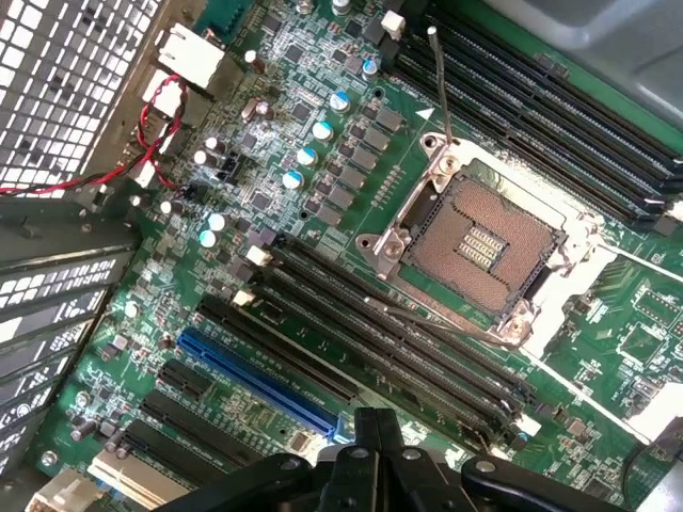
Looking at this photo, what's the depth of pixel (634, 376)?
=> Roughly 204 mm
What is the depth value of pixel (375, 53)?
=> Roughly 193 mm
Give me the range from the camera to pixel (453, 330).
=> Roughly 205 mm
